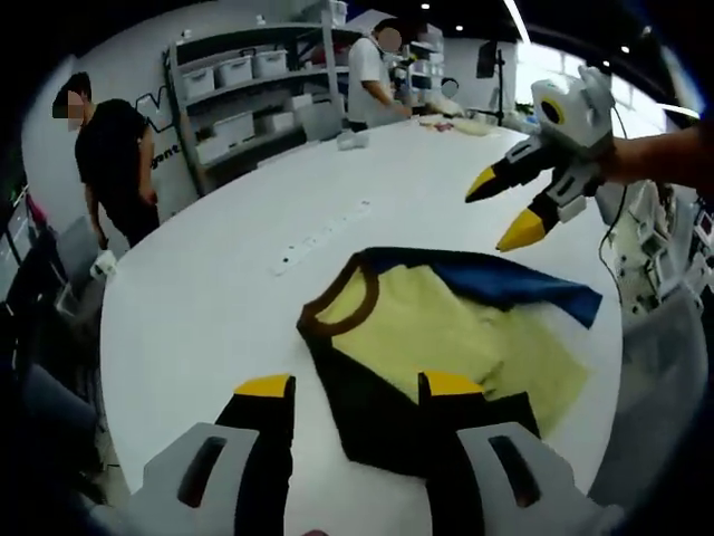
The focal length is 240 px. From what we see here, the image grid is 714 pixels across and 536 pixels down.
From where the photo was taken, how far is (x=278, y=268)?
380 millimetres

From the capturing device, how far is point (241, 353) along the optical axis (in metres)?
0.266

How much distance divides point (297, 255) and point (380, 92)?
132.7 centimetres

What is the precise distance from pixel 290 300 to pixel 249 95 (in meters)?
2.642

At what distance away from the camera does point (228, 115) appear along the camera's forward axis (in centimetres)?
177.3

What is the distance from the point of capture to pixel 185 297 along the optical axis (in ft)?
1.131

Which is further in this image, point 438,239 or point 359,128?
point 359,128

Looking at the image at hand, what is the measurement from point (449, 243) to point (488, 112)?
1.871 meters

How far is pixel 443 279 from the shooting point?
1.036 feet

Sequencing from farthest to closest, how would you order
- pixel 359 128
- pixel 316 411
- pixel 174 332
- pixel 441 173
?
1. pixel 359 128
2. pixel 441 173
3. pixel 174 332
4. pixel 316 411

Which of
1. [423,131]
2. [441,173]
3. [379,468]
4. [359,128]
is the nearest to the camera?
[379,468]

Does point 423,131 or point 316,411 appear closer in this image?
point 316,411

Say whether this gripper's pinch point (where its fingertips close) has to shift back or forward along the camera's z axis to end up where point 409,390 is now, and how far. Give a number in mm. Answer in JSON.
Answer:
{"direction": "forward", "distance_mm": 79}

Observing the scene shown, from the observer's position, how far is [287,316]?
0.308 meters

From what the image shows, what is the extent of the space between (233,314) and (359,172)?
20.63 inches

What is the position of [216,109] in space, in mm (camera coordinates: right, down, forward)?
(-1451, -1579, 1649)

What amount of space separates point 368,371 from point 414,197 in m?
0.416

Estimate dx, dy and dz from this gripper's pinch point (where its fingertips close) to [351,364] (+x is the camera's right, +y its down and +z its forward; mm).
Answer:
(-7, 50, 108)

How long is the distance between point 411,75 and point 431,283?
377.5 centimetres

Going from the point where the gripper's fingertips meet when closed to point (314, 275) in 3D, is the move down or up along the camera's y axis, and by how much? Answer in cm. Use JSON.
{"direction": "up", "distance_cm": 3.9}

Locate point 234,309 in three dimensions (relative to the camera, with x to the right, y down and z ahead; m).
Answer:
(-0.192, 0.064, 0.320)

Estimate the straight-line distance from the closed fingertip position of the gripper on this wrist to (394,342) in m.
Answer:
0.146

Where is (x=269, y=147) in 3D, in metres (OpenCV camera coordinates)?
(-0.927, -1.202, 2.040)

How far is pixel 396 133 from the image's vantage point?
1.060 meters

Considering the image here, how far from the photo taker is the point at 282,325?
0.975 ft

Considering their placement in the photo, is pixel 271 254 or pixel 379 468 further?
pixel 271 254

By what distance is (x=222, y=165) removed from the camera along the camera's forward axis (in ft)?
5.859
